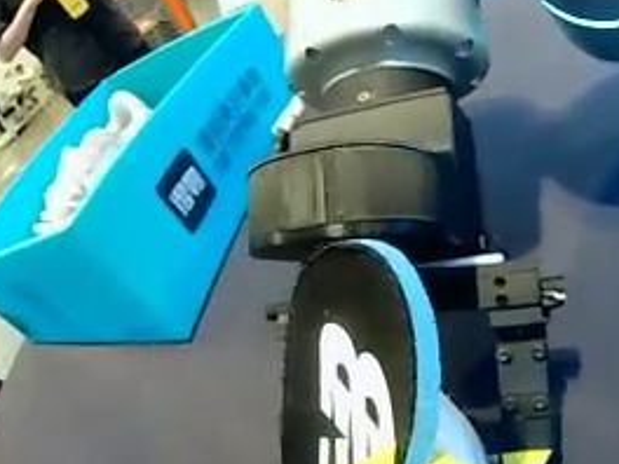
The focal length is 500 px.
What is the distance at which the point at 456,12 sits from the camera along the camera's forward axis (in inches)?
7.37

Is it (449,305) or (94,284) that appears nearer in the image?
(449,305)

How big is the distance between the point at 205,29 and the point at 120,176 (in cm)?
31.2

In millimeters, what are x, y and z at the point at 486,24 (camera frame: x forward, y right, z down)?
(557, 211, -265)

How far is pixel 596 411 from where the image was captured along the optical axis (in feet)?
0.67

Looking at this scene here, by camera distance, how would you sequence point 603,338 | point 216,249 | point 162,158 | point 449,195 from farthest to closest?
1. point 216,249
2. point 162,158
3. point 603,338
4. point 449,195

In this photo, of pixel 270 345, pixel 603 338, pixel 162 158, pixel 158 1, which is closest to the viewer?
pixel 603 338

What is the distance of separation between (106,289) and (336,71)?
0.26m

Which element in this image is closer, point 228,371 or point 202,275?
point 228,371

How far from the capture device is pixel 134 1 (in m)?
3.09

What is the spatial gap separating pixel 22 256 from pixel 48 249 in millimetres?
46

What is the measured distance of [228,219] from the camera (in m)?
0.46

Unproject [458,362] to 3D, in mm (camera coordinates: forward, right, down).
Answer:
(267, 83, 75)

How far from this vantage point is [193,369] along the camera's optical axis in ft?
1.22

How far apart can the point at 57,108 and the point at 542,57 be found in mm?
7205

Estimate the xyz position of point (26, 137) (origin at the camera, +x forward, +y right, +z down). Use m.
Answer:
(6.327, -4.193, -1.394)

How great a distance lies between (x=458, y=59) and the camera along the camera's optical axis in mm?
197

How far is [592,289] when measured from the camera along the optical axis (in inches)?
9.94

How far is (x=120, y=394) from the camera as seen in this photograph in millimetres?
393

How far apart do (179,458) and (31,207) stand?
1.318 ft

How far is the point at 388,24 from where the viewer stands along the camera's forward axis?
18.2cm

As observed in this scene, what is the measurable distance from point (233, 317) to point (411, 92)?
255 millimetres
